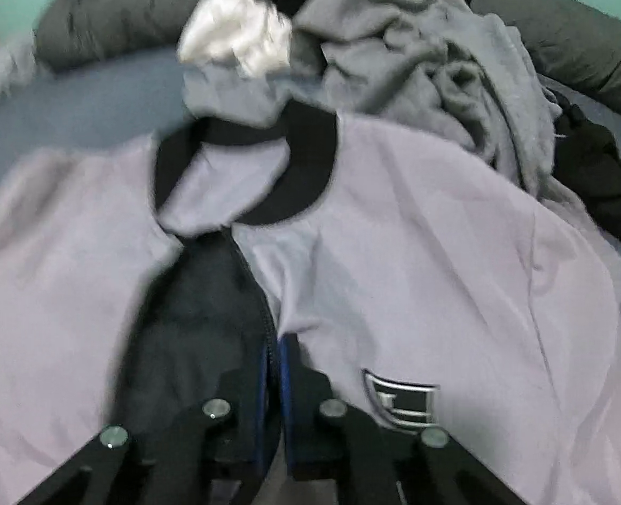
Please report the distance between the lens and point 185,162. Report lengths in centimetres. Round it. Approximately 29 centimeters.
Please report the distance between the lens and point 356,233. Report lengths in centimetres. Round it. Approximately 22 centimeters.
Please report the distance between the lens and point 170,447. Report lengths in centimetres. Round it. Approximately 6 centimeters.
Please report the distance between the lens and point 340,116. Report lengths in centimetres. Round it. Approximately 24 centimeters.
